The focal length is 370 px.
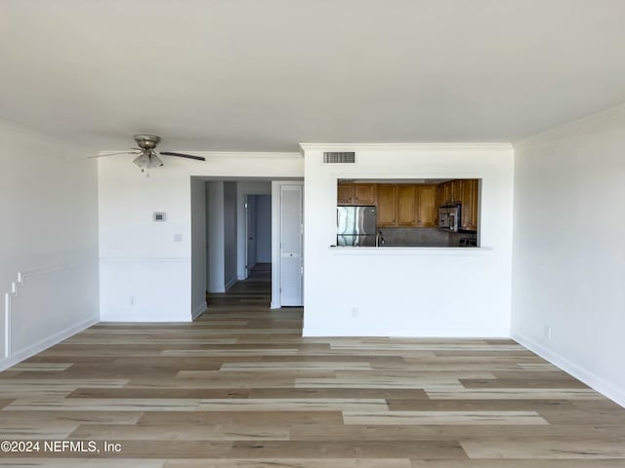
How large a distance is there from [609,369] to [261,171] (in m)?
4.27

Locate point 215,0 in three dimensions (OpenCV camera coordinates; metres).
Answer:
(-0.40, -0.97, 1.55)

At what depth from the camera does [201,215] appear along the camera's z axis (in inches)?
228

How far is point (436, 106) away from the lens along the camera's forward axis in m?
2.96

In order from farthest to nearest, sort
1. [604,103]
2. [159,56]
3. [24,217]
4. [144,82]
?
[24,217]
[604,103]
[144,82]
[159,56]

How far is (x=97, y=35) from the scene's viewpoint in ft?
6.04

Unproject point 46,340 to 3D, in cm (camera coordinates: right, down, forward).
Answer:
(-300, 121, 421)

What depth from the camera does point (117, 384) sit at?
334 centimetres

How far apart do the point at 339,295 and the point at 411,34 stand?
336cm

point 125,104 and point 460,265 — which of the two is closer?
point 125,104

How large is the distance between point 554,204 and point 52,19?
4271 millimetres

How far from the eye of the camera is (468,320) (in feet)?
15.3

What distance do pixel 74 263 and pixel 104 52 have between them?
140 inches

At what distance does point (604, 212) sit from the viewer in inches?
125

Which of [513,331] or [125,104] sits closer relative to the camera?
[125,104]

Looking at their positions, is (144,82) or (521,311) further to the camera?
(521,311)

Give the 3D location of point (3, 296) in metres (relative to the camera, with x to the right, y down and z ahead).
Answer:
(-3.00, 0.61, 3.62)

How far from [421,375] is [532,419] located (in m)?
0.96

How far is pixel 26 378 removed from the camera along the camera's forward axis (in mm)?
3428

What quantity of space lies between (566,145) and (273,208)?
13.4 ft

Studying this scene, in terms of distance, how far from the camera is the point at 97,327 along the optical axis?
5.02 meters

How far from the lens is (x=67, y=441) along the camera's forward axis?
250 cm

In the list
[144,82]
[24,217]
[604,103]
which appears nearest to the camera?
[144,82]
